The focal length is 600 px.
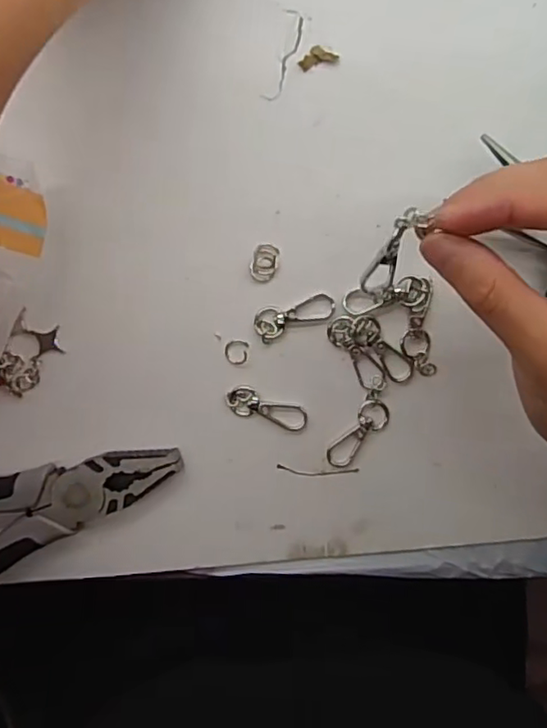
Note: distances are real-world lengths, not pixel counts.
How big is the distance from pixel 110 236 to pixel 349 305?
12.2 centimetres

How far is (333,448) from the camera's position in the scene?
30.7cm

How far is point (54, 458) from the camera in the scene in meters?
0.32

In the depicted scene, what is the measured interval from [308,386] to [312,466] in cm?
4.1

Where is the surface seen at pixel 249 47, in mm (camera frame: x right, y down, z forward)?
(-11, -147, 286)

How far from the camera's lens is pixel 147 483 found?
11.86 inches

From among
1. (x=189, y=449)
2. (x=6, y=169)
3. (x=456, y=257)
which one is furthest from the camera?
(x=189, y=449)

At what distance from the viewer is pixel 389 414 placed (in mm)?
305

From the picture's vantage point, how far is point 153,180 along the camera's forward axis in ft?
0.97

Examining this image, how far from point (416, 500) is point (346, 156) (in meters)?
0.17

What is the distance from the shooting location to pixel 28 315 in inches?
12.10

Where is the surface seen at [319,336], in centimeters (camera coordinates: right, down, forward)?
(2.3, -1.4, 30.2)

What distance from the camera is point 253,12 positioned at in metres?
0.28

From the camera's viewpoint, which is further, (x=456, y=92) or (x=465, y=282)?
(x=456, y=92)

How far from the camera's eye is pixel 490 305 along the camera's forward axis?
0.20 m

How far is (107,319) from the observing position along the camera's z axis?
1.013 ft

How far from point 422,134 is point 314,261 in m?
0.08

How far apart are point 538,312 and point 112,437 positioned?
0.21m

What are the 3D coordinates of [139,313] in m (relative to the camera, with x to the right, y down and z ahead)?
(-0.067, -0.025, 0.309)

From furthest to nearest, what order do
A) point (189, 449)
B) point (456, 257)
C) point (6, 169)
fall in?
1. point (189, 449)
2. point (6, 169)
3. point (456, 257)

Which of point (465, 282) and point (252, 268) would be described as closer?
point (465, 282)

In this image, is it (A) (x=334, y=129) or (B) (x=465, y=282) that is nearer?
(B) (x=465, y=282)

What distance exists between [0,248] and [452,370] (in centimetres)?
22.1
